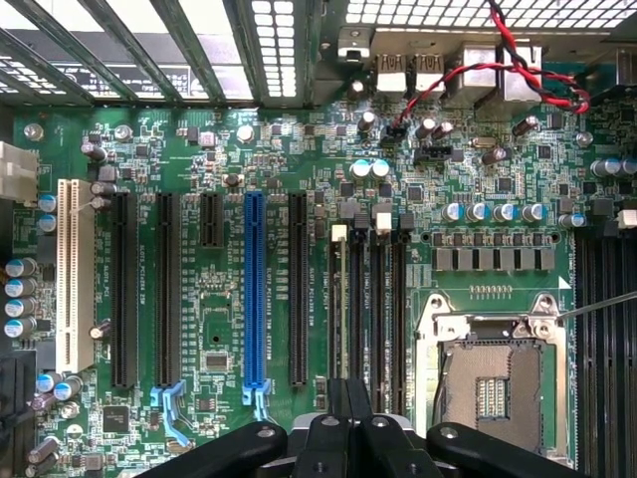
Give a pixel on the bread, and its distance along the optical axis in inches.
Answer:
not in this picture
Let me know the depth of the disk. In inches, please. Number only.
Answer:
not in view
